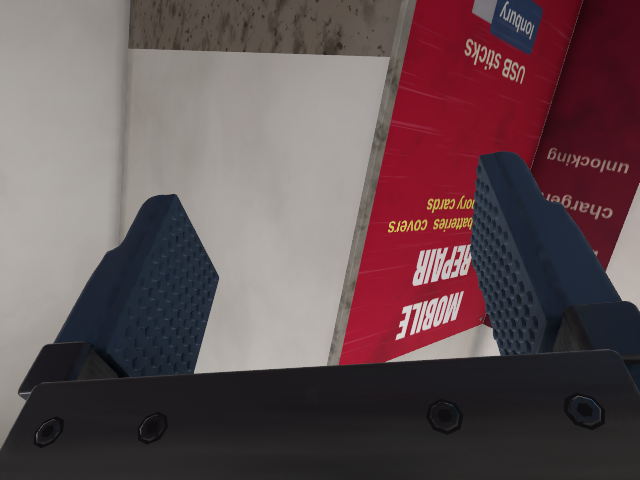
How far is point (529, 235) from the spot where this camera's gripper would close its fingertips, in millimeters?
58

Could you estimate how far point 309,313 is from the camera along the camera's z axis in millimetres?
794

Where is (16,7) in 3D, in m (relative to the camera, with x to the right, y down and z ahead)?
(-0.831, -0.637, 1.177)

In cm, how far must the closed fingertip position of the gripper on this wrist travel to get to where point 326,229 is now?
61.6

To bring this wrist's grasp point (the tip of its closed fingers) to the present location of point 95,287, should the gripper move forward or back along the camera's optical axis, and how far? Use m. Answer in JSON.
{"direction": "back", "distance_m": 0.031}

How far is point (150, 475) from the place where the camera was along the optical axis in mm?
60

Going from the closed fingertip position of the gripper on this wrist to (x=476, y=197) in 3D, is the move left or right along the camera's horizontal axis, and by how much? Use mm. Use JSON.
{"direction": "right", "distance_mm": 39}

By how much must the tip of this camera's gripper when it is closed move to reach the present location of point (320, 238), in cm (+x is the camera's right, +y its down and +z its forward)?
(-0.2, 0.2, 62.9)

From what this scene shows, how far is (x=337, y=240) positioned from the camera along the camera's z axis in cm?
72.9

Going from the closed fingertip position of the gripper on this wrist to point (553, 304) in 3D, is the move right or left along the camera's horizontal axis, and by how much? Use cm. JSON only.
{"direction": "right", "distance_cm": 3.8}

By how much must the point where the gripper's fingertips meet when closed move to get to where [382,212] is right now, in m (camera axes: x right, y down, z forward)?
(0.100, -0.041, 0.581)

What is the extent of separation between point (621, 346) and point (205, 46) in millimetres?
1111

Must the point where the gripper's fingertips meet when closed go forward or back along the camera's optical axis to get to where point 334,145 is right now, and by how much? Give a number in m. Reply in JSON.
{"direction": "forward", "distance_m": 0.589}

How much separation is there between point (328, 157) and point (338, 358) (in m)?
0.35

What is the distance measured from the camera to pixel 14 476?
0.06 metres

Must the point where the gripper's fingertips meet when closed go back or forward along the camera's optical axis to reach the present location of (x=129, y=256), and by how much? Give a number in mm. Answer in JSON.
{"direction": "back", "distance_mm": 25}

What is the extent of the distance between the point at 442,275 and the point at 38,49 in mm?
1281

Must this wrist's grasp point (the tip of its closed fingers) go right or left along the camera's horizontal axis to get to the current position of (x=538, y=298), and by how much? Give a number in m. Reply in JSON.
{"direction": "right", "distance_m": 0.036}

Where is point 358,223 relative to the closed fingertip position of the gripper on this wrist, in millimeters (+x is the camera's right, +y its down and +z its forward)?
(58, -22, 556)

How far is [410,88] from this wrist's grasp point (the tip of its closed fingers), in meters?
0.59
